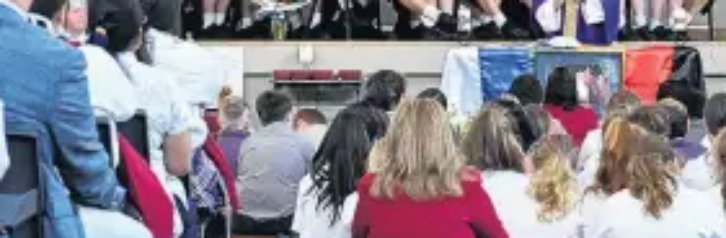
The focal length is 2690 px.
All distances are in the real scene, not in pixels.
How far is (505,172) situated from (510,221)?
17 centimetres

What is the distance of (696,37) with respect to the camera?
18.5 metres

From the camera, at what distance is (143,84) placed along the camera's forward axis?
6.65m

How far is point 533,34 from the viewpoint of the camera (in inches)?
683

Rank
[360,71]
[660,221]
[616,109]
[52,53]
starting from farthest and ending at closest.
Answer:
1. [360,71]
2. [616,109]
3. [660,221]
4. [52,53]

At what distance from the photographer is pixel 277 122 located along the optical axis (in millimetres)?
13300

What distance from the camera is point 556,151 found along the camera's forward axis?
9084mm

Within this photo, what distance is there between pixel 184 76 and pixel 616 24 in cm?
920

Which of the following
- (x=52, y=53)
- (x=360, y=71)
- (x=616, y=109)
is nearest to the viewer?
(x=52, y=53)

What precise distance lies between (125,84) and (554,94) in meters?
7.27

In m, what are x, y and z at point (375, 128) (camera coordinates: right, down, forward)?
(0.05, 0.03, 9.83)

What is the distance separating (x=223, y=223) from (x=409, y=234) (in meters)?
0.58

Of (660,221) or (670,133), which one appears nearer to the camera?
(660,221)

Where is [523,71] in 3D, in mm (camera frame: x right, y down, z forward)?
(942, -281, 15826)

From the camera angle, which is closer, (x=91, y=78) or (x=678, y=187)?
(x=91, y=78)

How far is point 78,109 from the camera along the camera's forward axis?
5436 mm

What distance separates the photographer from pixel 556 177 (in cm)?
896

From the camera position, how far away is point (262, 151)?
1317cm

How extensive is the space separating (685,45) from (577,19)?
2.27 ft

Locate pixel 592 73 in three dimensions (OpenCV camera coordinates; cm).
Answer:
(132, -26, 1549)

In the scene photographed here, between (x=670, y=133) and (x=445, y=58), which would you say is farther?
(x=445, y=58)

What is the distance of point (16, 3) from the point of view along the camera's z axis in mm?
5483

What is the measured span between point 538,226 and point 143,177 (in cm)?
324
